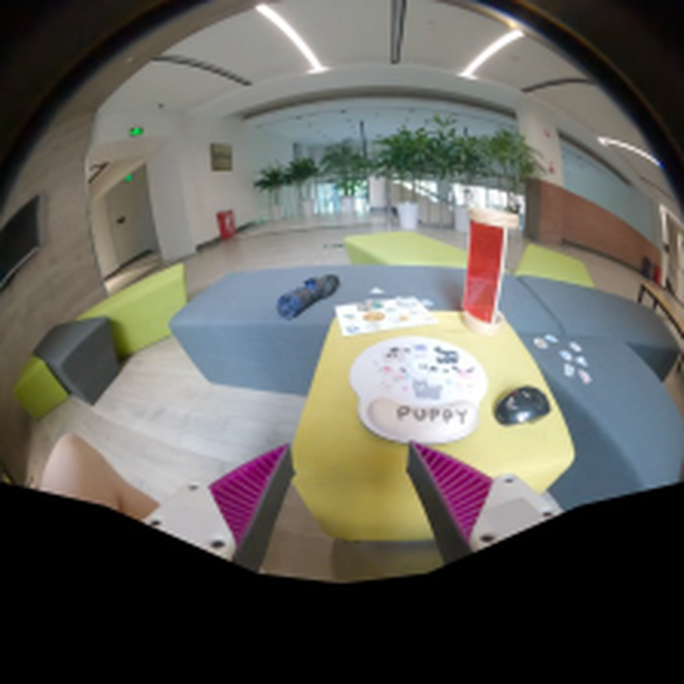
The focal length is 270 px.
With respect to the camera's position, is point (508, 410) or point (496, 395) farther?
point (496, 395)

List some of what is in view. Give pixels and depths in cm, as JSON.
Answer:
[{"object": "yellow table", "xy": [343, 450], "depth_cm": 32.3}, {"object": "round white mouse mat", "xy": [416, 386], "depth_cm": 39.8}, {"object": "dark mouse", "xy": [523, 404], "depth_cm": 30.7}]

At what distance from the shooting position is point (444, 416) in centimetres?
31.7

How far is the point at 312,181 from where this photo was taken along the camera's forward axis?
540.8cm

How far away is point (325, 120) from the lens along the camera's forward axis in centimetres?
489.0

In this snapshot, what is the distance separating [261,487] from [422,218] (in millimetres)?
5197

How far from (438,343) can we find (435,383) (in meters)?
0.112

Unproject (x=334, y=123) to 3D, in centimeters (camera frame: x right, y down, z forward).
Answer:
(-20.0, -537.2, 493.2)

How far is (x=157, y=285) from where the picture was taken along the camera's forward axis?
126.2 centimetres

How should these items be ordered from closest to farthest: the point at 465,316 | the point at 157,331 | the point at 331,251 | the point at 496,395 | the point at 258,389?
1. the point at 496,395
2. the point at 465,316
3. the point at 258,389
4. the point at 157,331
5. the point at 331,251

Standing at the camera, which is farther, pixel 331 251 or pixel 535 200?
pixel 535 200

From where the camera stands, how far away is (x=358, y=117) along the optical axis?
470.0 centimetres

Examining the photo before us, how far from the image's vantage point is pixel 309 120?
4910 millimetres

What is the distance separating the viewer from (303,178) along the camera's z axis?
17.468 feet

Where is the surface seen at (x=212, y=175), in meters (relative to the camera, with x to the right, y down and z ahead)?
(-2.527, -3.215, 3.969)

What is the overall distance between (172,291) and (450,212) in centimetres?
468.9

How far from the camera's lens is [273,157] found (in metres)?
5.626

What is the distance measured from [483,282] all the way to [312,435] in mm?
423
